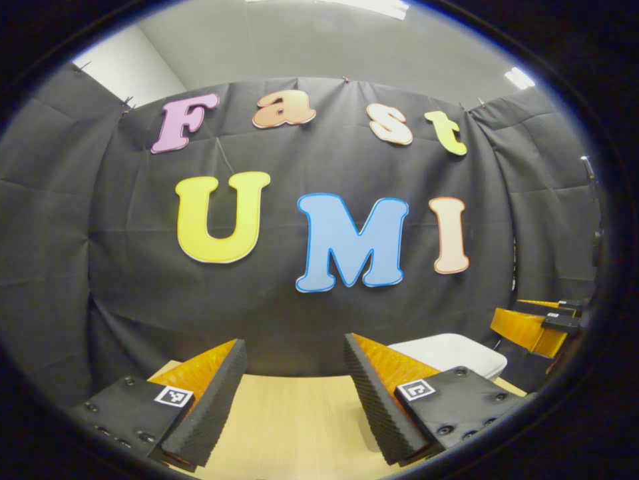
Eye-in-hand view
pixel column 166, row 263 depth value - 575 mm
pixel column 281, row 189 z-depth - 660 mm
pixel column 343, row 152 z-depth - 685 mm
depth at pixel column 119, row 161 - 569 mm
